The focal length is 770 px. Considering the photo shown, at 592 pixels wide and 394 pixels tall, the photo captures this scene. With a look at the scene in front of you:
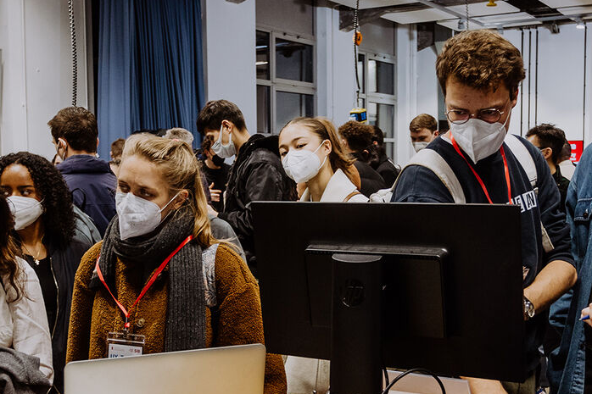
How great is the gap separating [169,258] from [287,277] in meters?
0.59

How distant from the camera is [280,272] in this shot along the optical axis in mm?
1517

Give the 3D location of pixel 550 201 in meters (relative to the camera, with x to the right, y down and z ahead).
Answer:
(0.68, 0.01, 2.05)

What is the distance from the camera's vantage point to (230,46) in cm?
774

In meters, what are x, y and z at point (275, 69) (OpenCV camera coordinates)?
(-0.24, -1.45, 8.94)

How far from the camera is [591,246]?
1887 millimetres

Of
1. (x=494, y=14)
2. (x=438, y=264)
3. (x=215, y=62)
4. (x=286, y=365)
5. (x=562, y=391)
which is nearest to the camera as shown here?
(x=438, y=264)

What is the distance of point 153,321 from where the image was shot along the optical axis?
196 cm

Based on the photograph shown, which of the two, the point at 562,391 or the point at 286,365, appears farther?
the point at 286,365

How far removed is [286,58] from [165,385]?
26.4ft

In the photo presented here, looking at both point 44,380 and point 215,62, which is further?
point 215,62

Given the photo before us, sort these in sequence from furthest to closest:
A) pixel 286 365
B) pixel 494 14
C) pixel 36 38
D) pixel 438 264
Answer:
pixel 494 14 → pixel 36 38 → pixel 286 365 → pixel 438 264

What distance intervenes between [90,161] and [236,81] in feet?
14.6

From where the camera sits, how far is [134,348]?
1.91 metres

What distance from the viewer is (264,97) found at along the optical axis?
348 inches

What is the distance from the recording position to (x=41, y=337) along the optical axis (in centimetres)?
206

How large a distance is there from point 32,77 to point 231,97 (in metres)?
2.26

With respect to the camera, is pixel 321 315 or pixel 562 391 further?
pixel 562 391

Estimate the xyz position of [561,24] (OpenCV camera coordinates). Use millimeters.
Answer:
(3746, -2426, 11084)

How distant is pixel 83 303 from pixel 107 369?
0.75m

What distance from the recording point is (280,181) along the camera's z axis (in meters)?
3.38

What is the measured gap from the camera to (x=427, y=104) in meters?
11.2

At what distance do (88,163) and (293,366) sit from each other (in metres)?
1.64
